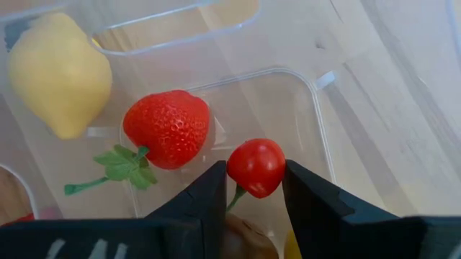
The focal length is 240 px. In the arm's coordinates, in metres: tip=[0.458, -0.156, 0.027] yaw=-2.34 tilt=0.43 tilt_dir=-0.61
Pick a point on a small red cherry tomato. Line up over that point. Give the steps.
Small red cherry tomato: at (256, 167)
Where the gripper would land: (257, 169)
Gap right in the image ≈ -0.001 m
Gap up in the image ≈ 0.003 m
Image right, in the arm's axes = (cos(yaw), sin(yaw)) = (cos(-2.34), sin(-2.34)) = (-0.696, -0.718)
Image up, in the arm's axes = (-sin(yaw), cos(yaw)) = (0.718, -0.696)
Move = gap right * image right + gap up * image up = -0.001 * (-0.696, -0.718) + 0.003 * (0.718, -0.696) = (0.003, -0.001) m
New position = tip + move = (0.458, -0.156) + (0.003, -0.001) = (0.461, -0.157) m
Length of the move = sqrt(0.003^2 + (-0.001)^2) = 0.003 m
Lined up before the move (within 0.02 m)? 0.003 < 0.02, so yes
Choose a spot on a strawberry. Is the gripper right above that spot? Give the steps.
Strawberry: at (166, 128)
Where the gripper would land: (257, 169)
Gap right in the image ≈ -0.043 m
Gap up in the image ≈ 0.020 m
Image right, in the arm's axes = (cos(yaw), sin(yaw)) = (cos(-2.34), sin(-2.34)) = (-0.696, -0.718)
Image up, in the arm's axes = (-sin(yaw), cos(yaw)) = (0.718, -0.696)
Move = gap right * image right + gap up * image up = -0.043 * (-0.696, -0.718) + 0.020 * (0.718, -0.696) = (0.044, 0.017) m
New position = tip + move = (0.458, -0.156) + (0.044, 0.017) = (0.502, -0.139) m
Length of the move = sqrt(0.044^2 + 0.017^2) = 0.047 m
Lined up (within 0.02 m)? 0.047 >= 0.02, so no
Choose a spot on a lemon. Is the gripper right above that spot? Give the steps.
Lemon: at (60, 75)
Where the gripper would land: (257, 169)
Gap right in the image ≈ -0.091 m
Gap up in the image ≈ 0.043 m
Image right, in the arm's axes = (cos(yaw), sin(yaw)) = (cos(-2.34), sin(-2.34)) = (-0.696, -0.718)
Image up, in the arm's axes = (-sin(yaw), cos(yaw)) = (0.718, -0.696)
Move = gap right * image right + gap up * image up = -0.091 * (-0.696, -0.718) + 0.043 * (0.718, -0.696) = (0.094, 0.035) m
New position = tip + move = (0.458, -0.156) + (0.094, 0.035) = (0.552, -0.121) m
Length of the move = sqrt(0.094^2 + 0.035^2) = 0.100 m
Lined up (within 0.02 m)? 0.100 >= 0.02, so no
